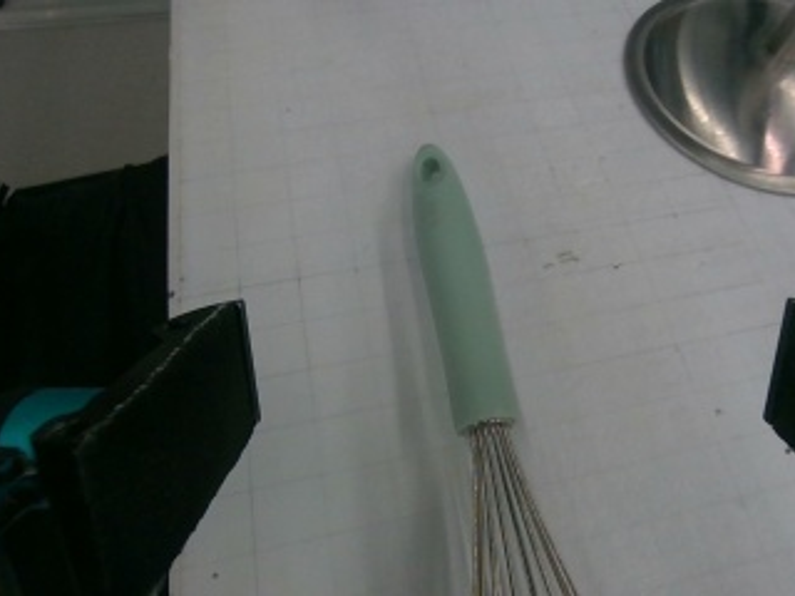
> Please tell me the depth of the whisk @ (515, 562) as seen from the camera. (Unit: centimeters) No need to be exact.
18 cm, roughly.
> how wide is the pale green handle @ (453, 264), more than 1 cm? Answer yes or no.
yes
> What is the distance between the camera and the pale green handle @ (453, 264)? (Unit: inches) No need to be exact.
Estimated at 8 in.
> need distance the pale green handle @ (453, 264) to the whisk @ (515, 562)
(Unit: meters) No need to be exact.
My estimate is 0.10 m.
